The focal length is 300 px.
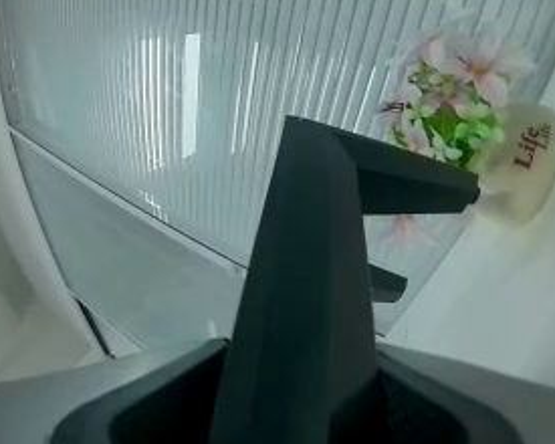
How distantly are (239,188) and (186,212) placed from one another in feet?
0.622

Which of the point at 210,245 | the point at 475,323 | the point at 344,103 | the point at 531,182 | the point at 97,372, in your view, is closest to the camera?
the point at 97,372

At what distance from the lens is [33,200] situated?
121.6 cm

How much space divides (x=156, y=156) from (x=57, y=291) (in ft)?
5.790

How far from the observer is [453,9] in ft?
0.929

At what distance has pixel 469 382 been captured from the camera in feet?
0.226

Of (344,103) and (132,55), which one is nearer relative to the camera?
(344,103)

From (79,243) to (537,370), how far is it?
1.389 m

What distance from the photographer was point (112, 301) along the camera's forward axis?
1.301 m

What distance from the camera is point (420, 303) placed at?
47.4cm

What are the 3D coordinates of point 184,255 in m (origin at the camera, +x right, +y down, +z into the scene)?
(-0.244, 0.089, 0.792)

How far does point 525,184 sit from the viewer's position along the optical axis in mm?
208

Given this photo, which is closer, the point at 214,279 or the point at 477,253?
the point at 477,253

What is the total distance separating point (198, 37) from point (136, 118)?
0.866ft

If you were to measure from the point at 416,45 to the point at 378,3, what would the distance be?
0.175 m

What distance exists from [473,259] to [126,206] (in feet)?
2.676

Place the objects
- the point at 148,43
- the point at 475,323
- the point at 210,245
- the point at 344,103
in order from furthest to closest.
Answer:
1. the point at 210,245
2. the point at 148,43
3. the point at 344,103
4. the point at 475,323

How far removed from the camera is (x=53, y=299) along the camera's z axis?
2058 mm

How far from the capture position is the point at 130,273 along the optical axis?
3.385 ft

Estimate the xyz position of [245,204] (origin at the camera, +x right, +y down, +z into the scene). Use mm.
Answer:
(-65, -34, 612)

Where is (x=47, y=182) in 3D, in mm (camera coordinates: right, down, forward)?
(-890, -136, 1029)

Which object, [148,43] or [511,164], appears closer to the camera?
[511,164]

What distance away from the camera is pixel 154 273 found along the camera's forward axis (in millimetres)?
936
